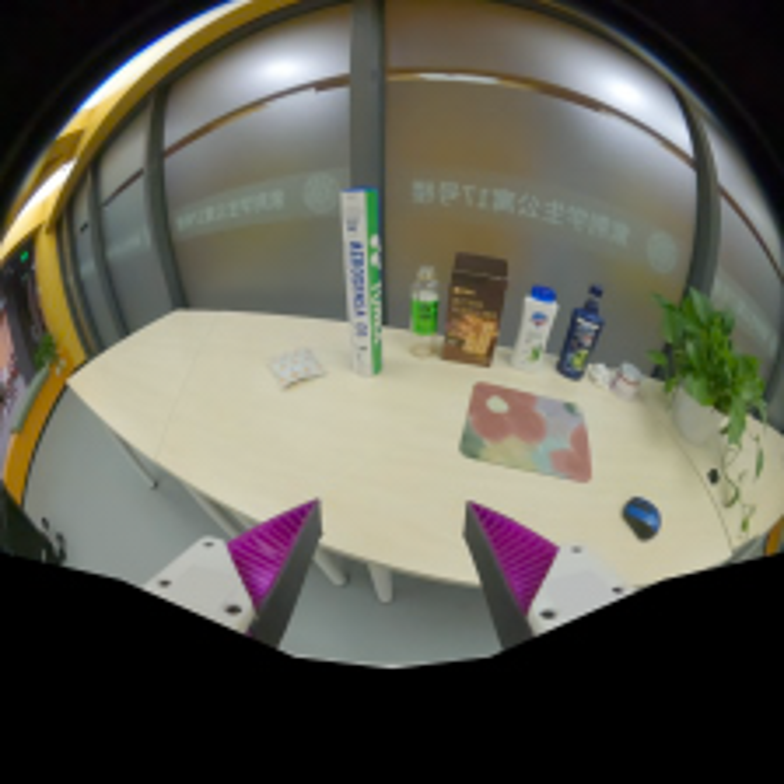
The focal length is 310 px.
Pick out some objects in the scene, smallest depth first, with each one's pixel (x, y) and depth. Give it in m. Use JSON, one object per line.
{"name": "floral mouse pad", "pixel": [512, 428], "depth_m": 0.545}
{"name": "dark blue bottle", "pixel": [586, 323], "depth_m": 0.563}
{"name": "brown box", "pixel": [477, 281], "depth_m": 0.567}
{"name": "small white container", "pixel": [628, 379], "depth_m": 0.569}
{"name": "white bottle", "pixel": [540, 306], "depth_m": 0.575}
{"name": "white bottle", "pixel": [425, 292], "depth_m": 0.623}
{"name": "clear green-label bottle", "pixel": [421, 313], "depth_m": 0.649}
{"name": "white packet", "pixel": [299, 365], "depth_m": 0.682}

